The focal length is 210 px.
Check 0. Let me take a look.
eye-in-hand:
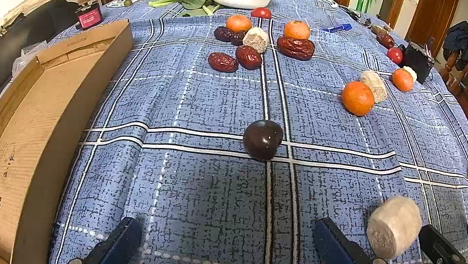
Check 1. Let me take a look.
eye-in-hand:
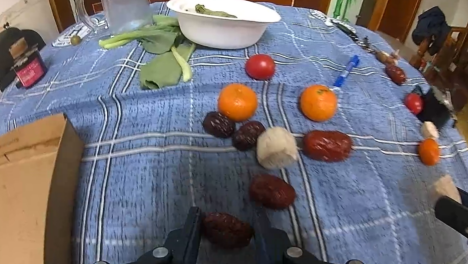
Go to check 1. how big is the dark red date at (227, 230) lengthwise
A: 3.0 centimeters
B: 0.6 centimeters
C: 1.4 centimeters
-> A
